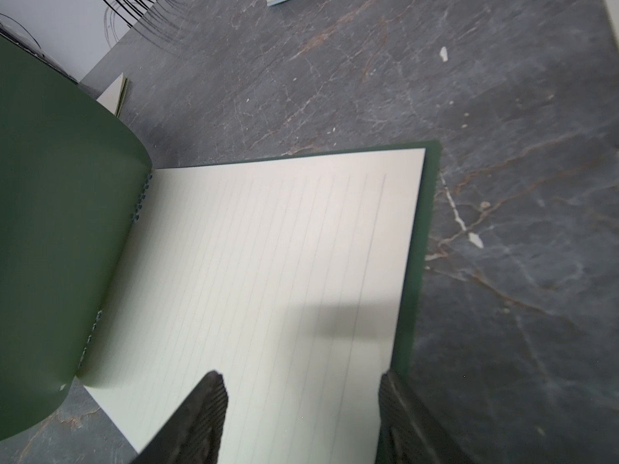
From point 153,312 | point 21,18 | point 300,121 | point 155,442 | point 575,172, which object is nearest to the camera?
point 155,442

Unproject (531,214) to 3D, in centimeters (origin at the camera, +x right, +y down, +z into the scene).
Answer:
(7.8, -0.6, 9.9)

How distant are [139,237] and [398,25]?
0.251 meters

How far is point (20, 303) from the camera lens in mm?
167

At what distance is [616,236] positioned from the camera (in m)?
0.086

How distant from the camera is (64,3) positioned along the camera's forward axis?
0.534 metres

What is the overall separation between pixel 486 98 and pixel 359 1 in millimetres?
118

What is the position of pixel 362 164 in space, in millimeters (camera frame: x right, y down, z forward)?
(27, -33, 142)

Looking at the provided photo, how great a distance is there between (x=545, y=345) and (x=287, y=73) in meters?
0.202

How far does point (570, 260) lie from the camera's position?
0.090 m

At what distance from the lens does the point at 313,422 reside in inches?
4.60

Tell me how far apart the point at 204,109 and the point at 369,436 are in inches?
10.35

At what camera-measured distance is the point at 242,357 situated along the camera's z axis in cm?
14.6

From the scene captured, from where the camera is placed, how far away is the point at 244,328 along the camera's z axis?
0.495ft

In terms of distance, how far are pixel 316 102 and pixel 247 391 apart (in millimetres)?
160

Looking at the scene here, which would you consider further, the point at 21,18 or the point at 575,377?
the point at 21,18

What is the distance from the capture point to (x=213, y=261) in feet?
0.592

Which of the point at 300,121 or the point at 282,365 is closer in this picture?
the point at 282,365

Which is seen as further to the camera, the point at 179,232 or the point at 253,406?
the point at 179,232

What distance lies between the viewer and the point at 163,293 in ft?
0.657

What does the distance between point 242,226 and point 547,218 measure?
0.148 meters

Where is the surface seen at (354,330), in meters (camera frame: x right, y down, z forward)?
(0.019, 0.039, 0.119)

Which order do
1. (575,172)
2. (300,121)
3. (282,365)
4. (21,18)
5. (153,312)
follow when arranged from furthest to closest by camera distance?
(21,18) > (153,312) > (300,121) > (282,365) > (575,172)
